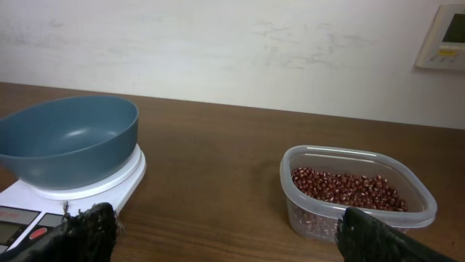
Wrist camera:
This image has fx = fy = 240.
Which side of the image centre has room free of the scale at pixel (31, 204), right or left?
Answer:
right
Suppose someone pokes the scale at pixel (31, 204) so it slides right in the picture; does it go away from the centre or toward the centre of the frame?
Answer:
toward the centre
